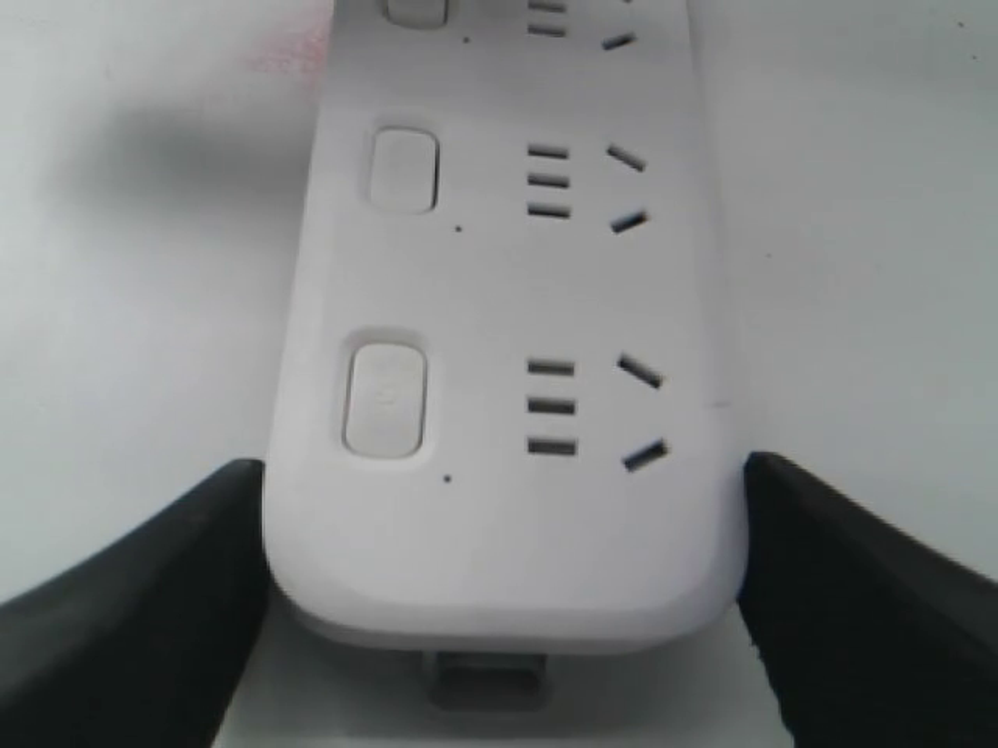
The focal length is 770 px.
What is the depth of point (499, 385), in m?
0.107
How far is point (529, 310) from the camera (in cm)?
11.3
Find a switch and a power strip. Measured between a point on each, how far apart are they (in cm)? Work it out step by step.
Switch: pixel (382, 429), depth ≈ 10.3 cm
Power strip: pixel (507, 460), depth ≈ 10.3 cm
Gap in the image plane ≈ 1.7 cm
Depth gap = 10.3 − 10.3 = 0.0 cm
Distance = √(gap in the image plane² + depth gap²) = √(1.7² + 0.0²) = 1.7 cm
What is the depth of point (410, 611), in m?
0.094
